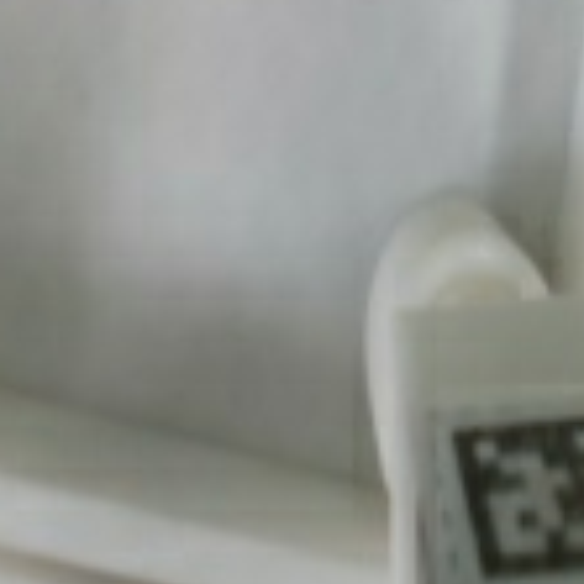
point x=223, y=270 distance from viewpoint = 16 cm
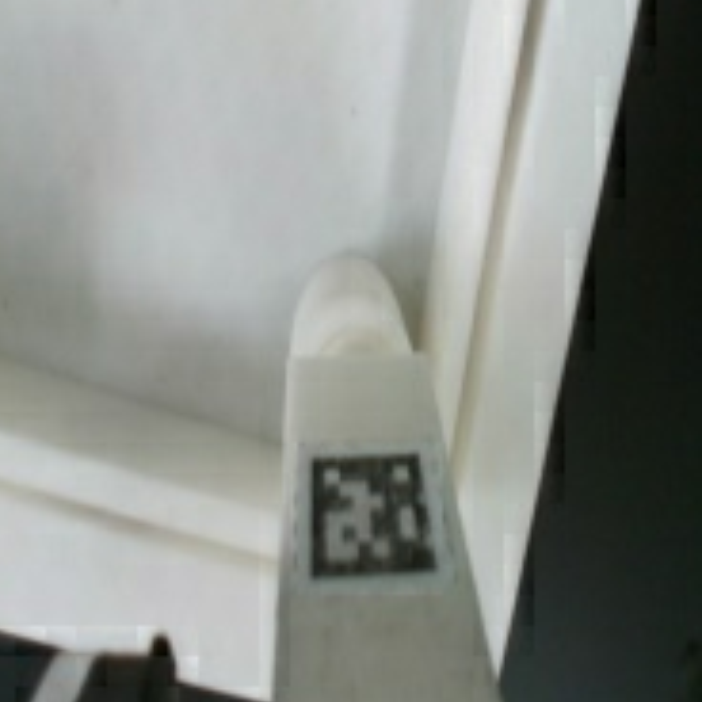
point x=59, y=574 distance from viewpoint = 15 cm
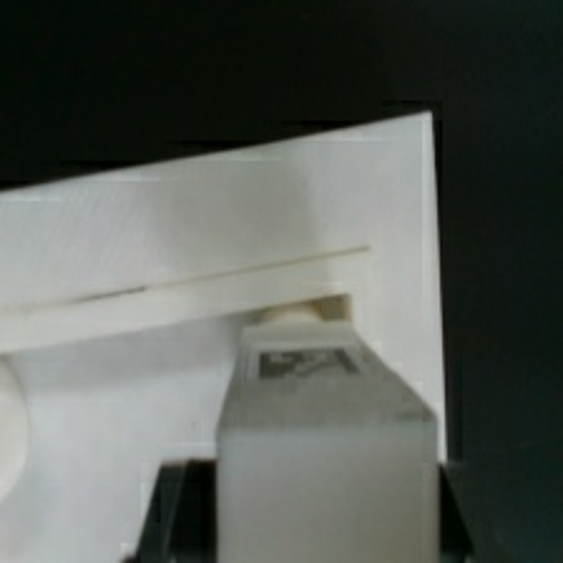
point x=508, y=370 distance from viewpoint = 15 cm
